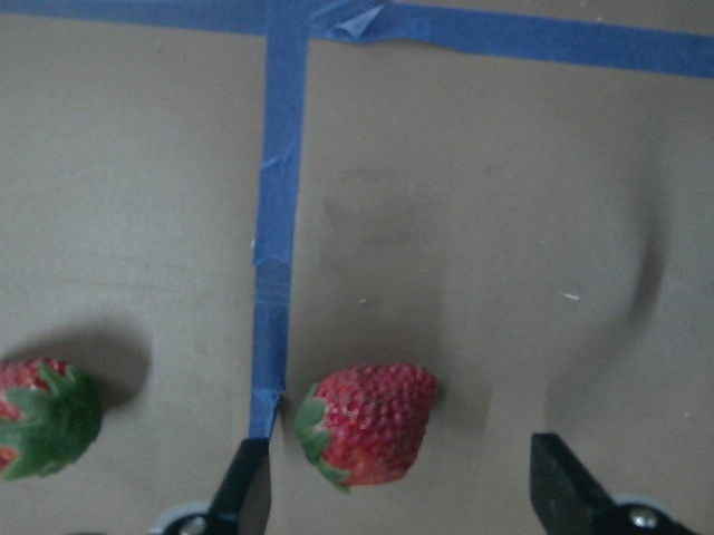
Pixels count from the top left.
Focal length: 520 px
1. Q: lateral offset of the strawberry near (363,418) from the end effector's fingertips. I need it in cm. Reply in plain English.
Measured sideways from the fingers, the position of the strawberry near (363,418) is 1.1 centimeters left.
